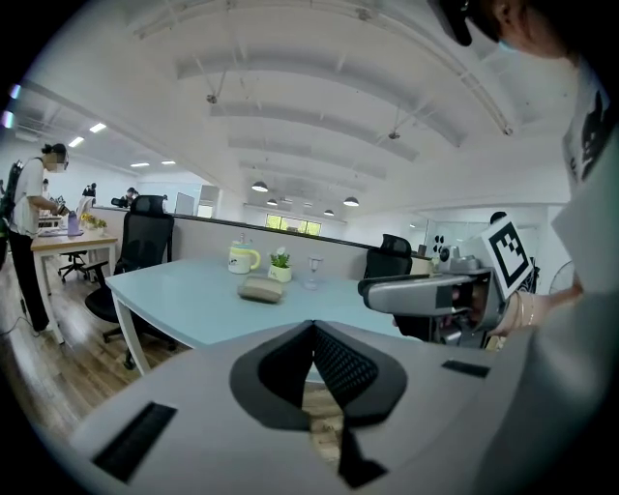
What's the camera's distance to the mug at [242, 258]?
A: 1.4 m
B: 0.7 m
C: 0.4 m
B
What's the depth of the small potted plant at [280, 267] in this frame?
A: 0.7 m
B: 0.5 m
A
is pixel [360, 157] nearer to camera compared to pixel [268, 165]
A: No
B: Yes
B
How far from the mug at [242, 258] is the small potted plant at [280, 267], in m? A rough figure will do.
0.2 m.
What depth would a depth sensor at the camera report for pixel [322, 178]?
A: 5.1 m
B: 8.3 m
A
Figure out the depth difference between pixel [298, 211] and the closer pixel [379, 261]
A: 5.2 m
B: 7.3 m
A
